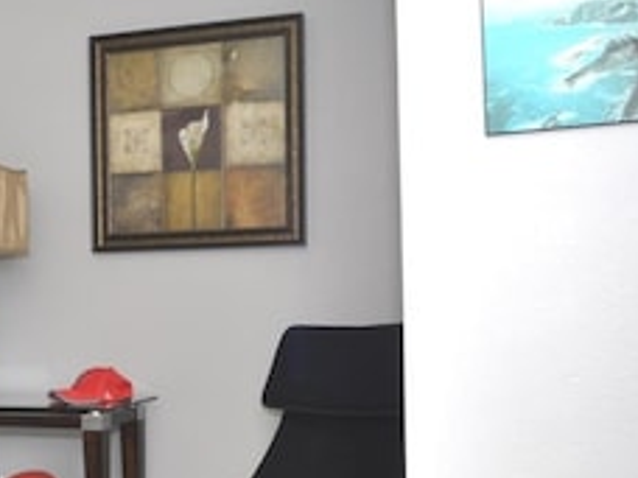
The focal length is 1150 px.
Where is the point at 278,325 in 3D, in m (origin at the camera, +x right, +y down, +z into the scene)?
(-0.13, 0.28, 3.75)

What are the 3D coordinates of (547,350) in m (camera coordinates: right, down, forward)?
(0.34, 0.17, 1.82)

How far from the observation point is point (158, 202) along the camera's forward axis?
12.6ft

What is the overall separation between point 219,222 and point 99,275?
467 millimetres

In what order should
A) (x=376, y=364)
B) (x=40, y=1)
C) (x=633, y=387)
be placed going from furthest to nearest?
(x=40, y=1) > (x=376, y=364) > (x=633, y=387)

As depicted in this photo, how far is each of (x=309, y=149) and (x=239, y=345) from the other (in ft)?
2.19

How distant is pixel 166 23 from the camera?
3909 millimetres

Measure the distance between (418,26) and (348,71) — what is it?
1.87 metres

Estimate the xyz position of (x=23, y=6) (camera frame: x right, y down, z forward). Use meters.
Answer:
(-1.04, -0.82, 4.04)

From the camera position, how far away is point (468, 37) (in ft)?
6.17

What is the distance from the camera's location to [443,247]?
6.10ft

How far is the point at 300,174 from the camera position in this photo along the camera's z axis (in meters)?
3.74

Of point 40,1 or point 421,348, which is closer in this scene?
point 421,348

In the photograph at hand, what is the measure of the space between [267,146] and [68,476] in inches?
51.8

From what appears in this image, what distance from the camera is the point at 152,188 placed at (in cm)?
386

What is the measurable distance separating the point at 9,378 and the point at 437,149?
250cm

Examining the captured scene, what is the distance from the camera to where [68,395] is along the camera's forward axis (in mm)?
3549

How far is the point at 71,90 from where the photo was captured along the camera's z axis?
3.97 m

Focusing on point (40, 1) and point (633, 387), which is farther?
point (40, 1)

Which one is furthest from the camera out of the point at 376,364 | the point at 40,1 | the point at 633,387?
the point at 40,1

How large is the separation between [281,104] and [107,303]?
88 cm

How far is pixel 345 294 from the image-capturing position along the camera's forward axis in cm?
371

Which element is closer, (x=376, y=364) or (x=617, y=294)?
(x=617, y=294)
